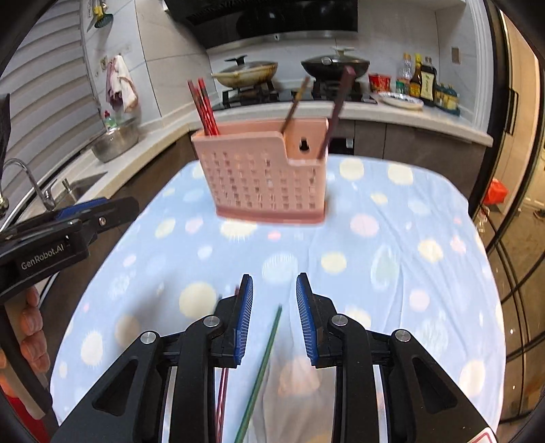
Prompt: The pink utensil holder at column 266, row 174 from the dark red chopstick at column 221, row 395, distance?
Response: Approx. 271 mm.

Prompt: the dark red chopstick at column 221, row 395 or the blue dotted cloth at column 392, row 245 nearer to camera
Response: The dark red chopstick.

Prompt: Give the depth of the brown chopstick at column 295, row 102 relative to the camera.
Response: Approx. 250 mm.

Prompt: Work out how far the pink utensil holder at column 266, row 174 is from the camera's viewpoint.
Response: Approx. 274 mm.

